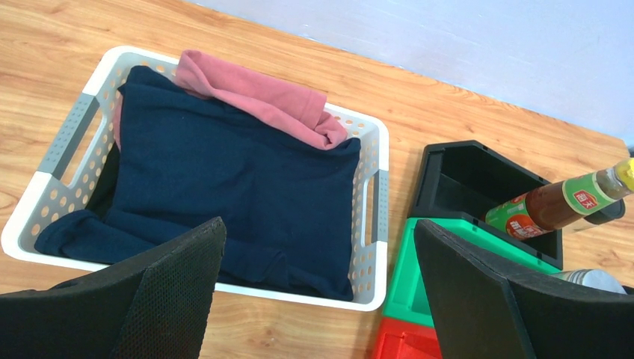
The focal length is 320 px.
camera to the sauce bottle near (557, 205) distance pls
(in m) approximately 0.354 m
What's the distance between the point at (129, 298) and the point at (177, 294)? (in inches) approximately 1.0 in
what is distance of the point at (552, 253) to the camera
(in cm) approximately 38.5 cm
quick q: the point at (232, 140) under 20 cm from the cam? no
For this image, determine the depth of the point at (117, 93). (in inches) approximately 12.5 in
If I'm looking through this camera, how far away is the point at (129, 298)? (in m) approximately 0.073 m
